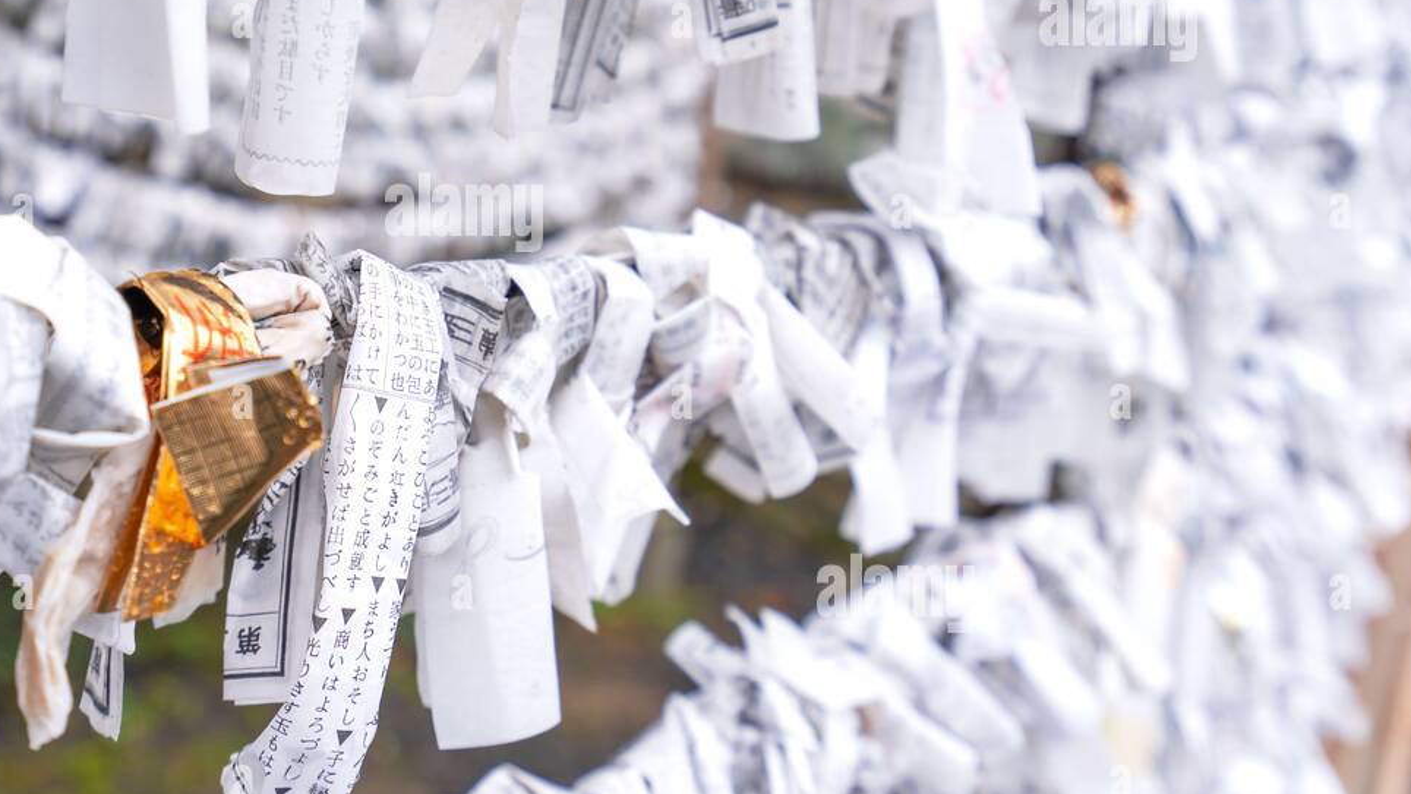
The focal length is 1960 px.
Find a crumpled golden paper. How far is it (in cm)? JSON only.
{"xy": [199, 431], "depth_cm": 43.9}
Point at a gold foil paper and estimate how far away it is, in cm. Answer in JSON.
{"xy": [170, 371], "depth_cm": 43.9}
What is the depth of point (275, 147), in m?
0.454
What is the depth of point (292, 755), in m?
0.459
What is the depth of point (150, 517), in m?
0.441
